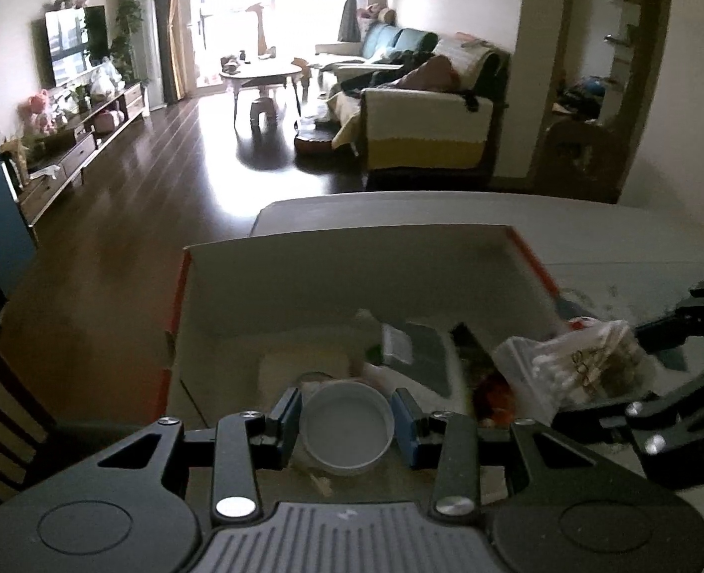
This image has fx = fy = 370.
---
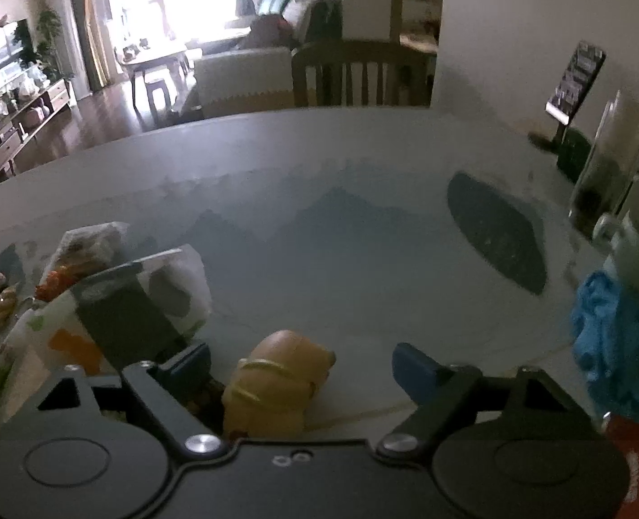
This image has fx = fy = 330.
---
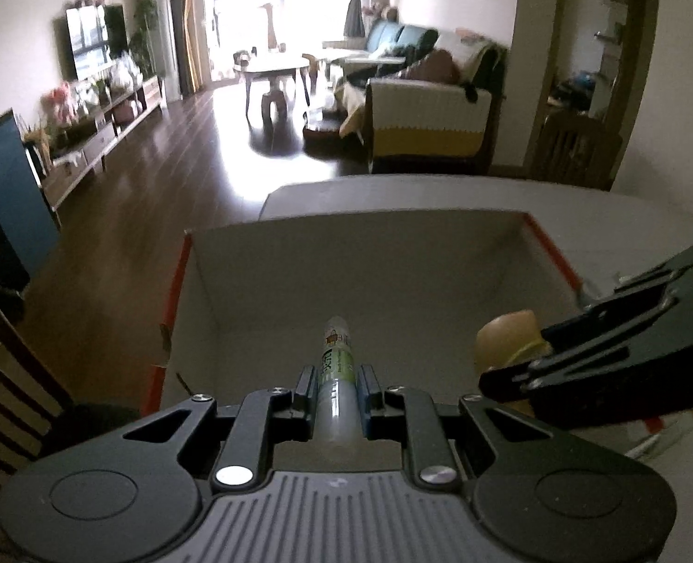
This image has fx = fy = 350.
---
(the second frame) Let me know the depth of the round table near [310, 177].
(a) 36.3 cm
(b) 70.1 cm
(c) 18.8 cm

(a) 36.3 cm

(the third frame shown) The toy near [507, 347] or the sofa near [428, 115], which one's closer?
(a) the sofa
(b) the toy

(b) the toy

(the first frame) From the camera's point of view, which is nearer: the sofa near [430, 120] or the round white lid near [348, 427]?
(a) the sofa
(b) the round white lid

(b) the round white lid

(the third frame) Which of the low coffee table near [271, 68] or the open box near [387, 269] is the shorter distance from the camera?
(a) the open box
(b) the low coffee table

(a) the open box

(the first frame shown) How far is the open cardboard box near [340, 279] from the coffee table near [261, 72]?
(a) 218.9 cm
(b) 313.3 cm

(b) 313.3 cm

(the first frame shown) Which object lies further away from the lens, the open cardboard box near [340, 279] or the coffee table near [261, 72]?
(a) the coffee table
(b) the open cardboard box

(a) the coffee table

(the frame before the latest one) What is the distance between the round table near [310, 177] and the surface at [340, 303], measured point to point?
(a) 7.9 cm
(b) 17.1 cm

(b) 17.1 cm

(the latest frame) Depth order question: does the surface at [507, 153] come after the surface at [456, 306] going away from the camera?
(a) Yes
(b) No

(a) Yes

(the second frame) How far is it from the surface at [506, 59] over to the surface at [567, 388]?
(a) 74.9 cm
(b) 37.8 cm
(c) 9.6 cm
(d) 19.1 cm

(a) 74.9 cm

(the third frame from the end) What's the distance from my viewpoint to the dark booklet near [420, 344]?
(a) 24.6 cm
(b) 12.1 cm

(a) 24.6 cm

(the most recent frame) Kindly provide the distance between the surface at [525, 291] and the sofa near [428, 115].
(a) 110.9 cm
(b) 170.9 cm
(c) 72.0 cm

(b) 170.9 cm

